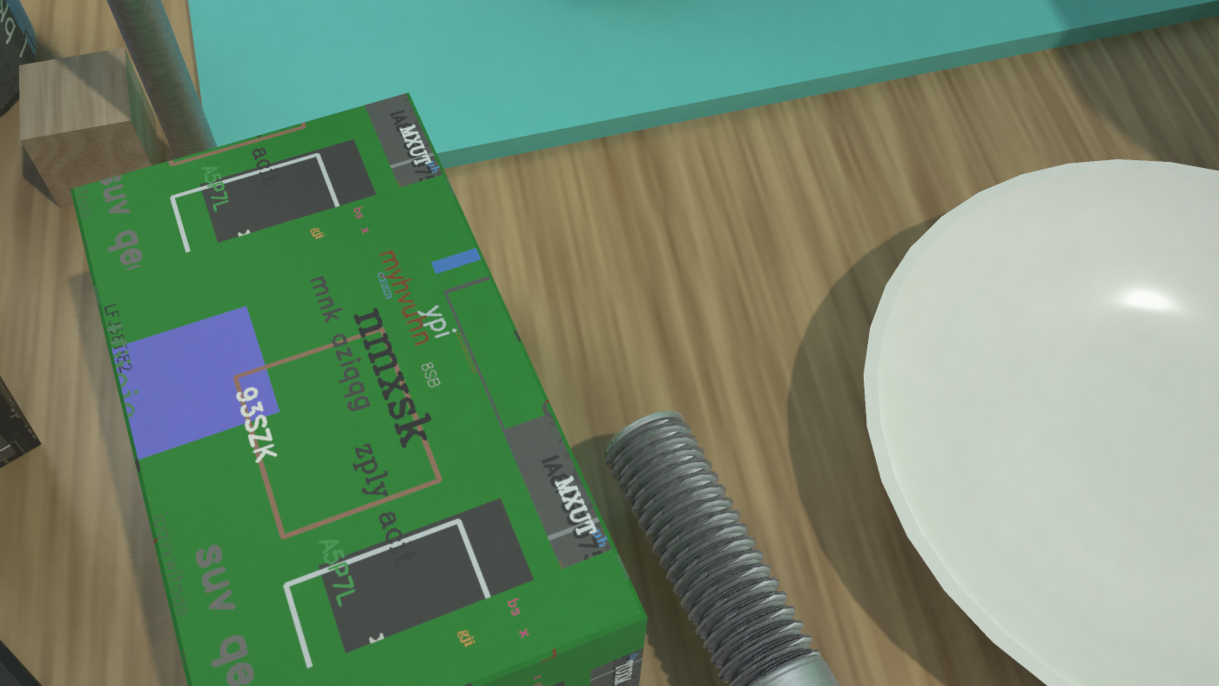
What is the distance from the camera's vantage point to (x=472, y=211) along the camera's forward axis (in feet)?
1.056

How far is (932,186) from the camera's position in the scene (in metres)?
0.329

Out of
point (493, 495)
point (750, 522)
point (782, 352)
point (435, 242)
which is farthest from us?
point (782, 352)

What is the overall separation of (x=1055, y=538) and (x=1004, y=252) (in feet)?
0.232

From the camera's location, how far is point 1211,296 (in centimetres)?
29.8

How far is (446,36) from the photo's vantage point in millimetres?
348

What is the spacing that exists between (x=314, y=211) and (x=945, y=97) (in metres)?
0.196

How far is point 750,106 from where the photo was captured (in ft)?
1.127

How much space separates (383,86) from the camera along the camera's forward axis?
0.337 meters

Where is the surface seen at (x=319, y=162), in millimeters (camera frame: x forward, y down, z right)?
(244, -37, -59)

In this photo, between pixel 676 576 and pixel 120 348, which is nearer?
pixel 120 348

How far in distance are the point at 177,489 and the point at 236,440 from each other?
0.013 meters

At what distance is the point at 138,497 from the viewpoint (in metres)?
0.275

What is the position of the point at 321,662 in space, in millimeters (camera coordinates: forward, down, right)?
(189, 50, -45)

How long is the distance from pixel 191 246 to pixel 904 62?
8.28 inches

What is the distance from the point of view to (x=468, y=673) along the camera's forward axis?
0.618 feet

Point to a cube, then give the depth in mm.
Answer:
[85,120], 302 mm

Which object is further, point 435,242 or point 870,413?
point 870,413
